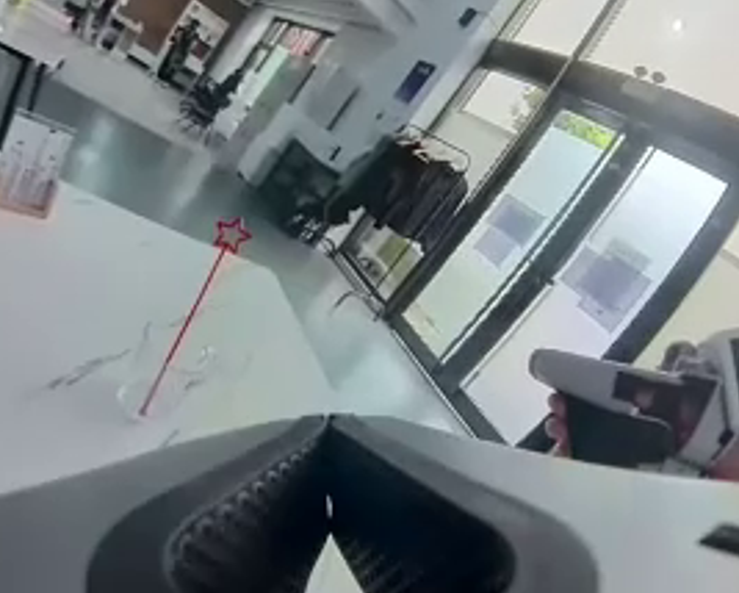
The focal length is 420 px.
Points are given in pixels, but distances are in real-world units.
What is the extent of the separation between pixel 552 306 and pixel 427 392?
1081 millimetres

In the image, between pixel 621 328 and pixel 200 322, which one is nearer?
pixel 200 322

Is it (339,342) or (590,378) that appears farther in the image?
(339,342)

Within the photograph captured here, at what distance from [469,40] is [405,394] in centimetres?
315.0

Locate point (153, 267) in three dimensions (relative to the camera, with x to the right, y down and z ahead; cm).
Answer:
(-36.7, -4.1, 65.8)

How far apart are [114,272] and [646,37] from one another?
3994mm

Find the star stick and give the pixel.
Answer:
[186,325]

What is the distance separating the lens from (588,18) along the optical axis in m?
3.083

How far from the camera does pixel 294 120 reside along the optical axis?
13.754ft

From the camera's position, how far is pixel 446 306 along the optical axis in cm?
344.0

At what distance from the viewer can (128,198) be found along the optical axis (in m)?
2.341

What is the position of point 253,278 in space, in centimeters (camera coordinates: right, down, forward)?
(-25.3, -3.5, 89.3)

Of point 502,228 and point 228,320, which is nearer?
point 228,320

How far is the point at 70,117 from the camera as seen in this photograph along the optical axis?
2561mm

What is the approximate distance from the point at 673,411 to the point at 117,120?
13.863ft

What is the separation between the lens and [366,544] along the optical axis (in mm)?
129

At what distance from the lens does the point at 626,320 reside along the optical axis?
8.287ft

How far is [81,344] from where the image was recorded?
429 millimetres
